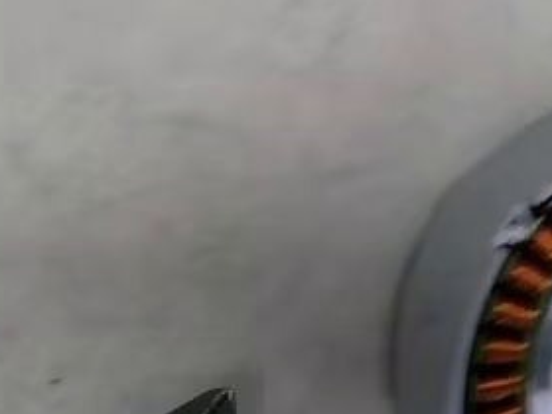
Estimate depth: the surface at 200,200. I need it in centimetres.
About 10.8 cm.

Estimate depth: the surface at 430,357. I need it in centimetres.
About 10.7 cm.

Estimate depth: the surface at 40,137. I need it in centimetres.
About 10.2 cm.

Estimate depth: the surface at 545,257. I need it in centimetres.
About 10.3 cm.

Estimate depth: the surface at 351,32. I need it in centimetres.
About 10.9 cm.

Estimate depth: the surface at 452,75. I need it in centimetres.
About 11.5 cm.

